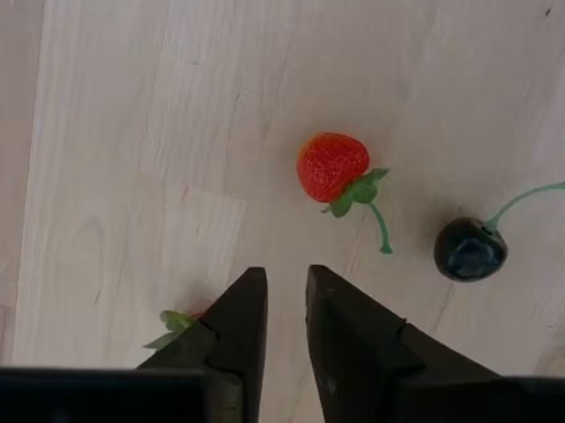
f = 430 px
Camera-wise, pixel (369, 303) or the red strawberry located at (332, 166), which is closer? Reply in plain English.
That would be pixel (369, 303).

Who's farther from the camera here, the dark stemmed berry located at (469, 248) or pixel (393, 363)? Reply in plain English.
I'd go with the dark stemmed berry located at (469, 248).

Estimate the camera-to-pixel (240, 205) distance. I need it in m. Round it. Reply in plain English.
0.18 metres from the camera.

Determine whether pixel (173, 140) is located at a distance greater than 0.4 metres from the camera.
no

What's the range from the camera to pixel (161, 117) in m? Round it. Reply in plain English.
Its depth is about 0.16 metres.

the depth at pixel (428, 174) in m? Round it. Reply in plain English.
I'd estimate 0.17 metres.

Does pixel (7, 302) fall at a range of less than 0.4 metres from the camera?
yes

